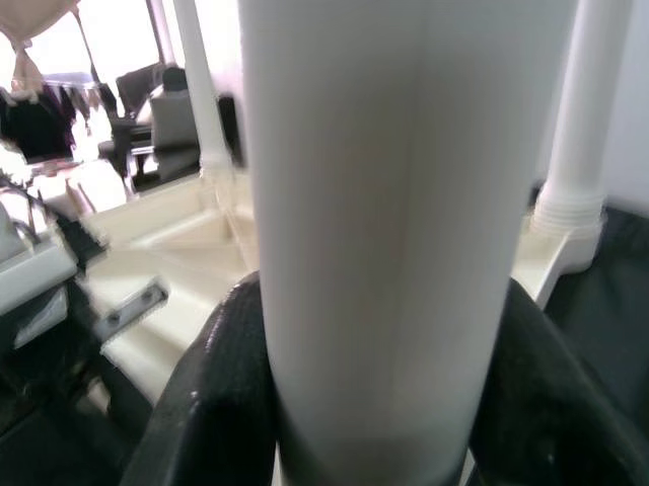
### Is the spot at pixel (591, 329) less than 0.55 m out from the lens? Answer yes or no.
Yes

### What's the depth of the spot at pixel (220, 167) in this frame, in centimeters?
59.6

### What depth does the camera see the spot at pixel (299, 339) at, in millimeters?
57

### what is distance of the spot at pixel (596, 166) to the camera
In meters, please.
0.313

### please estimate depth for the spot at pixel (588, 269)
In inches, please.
12.8

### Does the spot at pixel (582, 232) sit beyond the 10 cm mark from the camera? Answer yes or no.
Yes

